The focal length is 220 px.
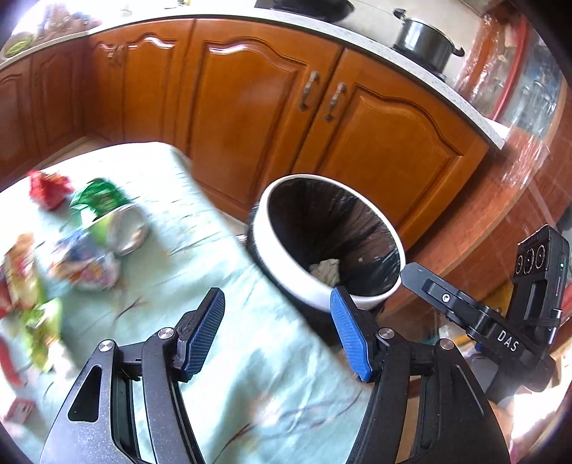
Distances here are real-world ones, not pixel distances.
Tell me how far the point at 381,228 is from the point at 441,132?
35.2 cm

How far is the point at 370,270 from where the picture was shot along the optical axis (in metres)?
0.308

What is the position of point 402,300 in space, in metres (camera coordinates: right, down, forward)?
(0.420, 0.218, 0.618)

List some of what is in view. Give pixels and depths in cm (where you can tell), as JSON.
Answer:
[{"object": "white-rimmed bin", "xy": [293, 286], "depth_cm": 20.2}, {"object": "green tablecloth", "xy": [250, 357], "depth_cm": 15.4}, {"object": "red wrapper", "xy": [48, 187]}, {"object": "green wrapper", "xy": [100, 196], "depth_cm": 16.8}, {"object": "black pot", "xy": [425, 43]}, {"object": "crushed can", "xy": [125, 225], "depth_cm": 16.4}]

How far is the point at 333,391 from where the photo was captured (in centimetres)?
15.0

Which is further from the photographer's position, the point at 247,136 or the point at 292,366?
the point at 247,136

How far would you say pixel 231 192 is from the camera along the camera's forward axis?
0.765m

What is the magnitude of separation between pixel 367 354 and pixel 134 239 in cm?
20.5

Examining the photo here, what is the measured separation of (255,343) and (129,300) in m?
0.114

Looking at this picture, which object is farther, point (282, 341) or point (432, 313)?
point (432, 313)

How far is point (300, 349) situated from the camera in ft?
0.556

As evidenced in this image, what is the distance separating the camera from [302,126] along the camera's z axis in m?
0.523

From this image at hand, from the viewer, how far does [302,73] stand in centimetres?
43.1

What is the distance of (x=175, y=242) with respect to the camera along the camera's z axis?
8.07 inches

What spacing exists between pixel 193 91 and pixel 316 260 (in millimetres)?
626

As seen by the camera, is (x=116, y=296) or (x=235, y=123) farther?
(x=235, y=123)

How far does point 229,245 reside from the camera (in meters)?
0.220

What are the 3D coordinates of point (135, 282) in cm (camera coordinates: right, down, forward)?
(-12.4, 4.3, 16.5)
